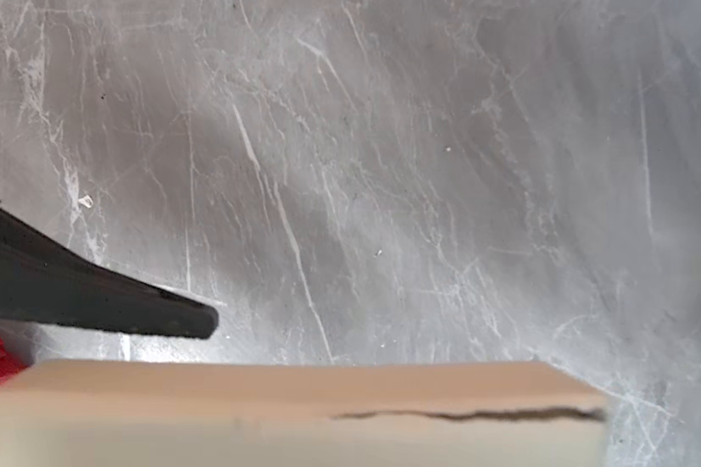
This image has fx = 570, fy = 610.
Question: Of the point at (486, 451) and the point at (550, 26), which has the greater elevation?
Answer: the point at (486, 451)

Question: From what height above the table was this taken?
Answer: 0.269 meters

